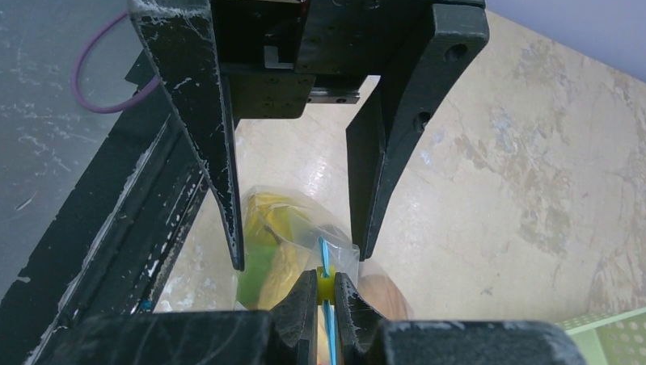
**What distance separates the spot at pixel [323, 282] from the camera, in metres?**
0.140 m

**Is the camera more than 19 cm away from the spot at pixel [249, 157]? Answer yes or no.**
yes

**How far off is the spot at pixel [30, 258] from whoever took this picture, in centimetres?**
34.5 cm

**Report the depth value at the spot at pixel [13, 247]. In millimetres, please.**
345 mm

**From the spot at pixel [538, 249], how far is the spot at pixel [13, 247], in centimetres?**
61.5 cm

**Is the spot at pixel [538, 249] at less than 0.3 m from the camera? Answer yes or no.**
no

